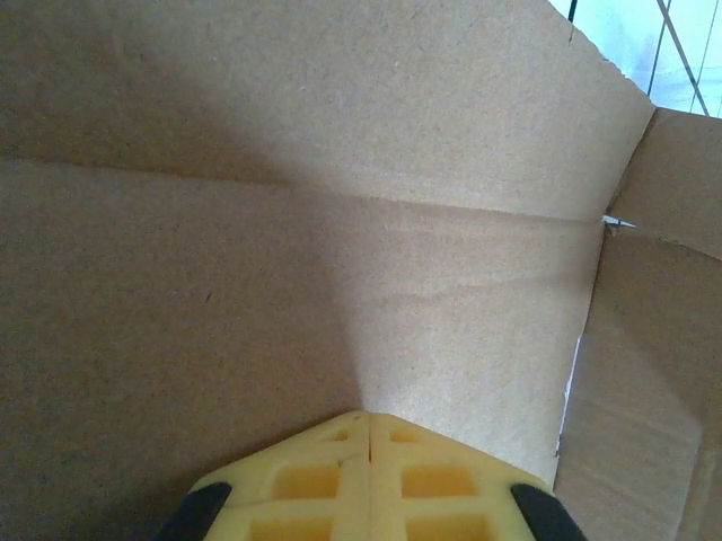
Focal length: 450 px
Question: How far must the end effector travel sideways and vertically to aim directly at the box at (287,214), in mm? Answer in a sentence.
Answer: Shift 13 millimetres to the left and 48 millimetres up.

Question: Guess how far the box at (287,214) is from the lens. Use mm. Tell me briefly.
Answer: Somewhere near 74 millimetres.

